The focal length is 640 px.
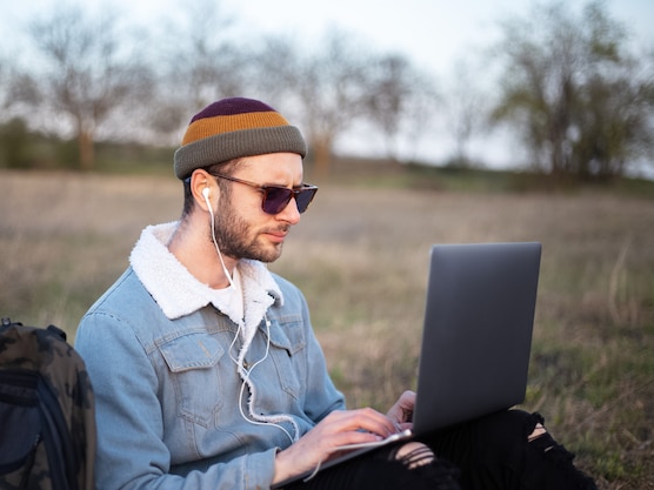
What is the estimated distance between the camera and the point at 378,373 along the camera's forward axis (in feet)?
16.1

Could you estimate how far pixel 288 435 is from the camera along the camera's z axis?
7.25 feet

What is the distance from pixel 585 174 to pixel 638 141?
3.69 metres

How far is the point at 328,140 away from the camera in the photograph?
40891 millimetres

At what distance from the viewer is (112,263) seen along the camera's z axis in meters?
8.39

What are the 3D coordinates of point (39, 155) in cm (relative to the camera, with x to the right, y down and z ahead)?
(-1408, -438, 3121)

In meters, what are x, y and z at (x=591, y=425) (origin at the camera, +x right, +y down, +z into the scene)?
(1.51, 1.04, 3.74)

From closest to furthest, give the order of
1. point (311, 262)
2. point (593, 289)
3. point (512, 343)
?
point (512, 343) → point (593, 289) → point (311, 262)

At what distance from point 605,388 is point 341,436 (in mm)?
3216

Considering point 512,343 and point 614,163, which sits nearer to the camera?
point 512,343

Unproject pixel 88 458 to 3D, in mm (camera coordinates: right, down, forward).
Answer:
(-603, 542, 1616)

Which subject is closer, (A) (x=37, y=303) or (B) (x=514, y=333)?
(B) (x=514, y=333)

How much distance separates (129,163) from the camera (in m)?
35.3

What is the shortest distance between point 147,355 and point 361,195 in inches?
887

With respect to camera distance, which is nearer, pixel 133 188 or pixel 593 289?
pixel 593 289

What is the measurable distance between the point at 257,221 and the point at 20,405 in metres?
0.95

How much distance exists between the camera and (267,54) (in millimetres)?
38016

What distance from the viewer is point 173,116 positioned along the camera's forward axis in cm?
3181

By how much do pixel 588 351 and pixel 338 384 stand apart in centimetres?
200

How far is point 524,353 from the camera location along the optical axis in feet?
6.96

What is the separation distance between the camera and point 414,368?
4980mm

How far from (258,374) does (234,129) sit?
2.76ft

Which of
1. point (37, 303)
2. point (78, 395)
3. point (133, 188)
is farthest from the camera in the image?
point (133, 188)
